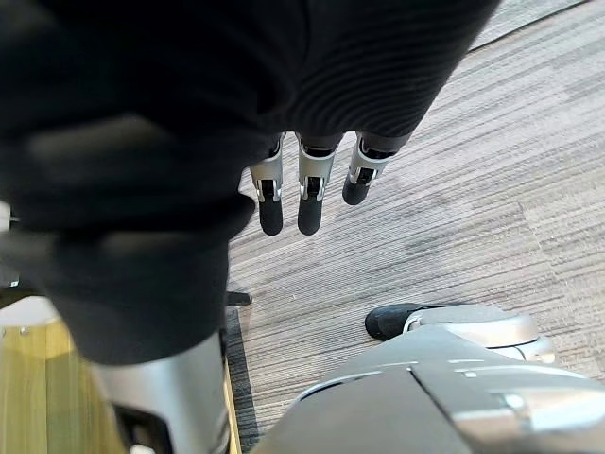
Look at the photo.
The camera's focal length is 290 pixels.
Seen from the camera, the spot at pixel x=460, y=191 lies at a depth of 0.511 meters.
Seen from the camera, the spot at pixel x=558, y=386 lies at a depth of 0.094 meters.
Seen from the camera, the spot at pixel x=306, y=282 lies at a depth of 0.597 meters.
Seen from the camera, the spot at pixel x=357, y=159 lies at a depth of 0.130 meters.
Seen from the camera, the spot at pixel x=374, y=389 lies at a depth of 0.107 meters.
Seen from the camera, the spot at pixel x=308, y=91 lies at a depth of 0.062 meters.
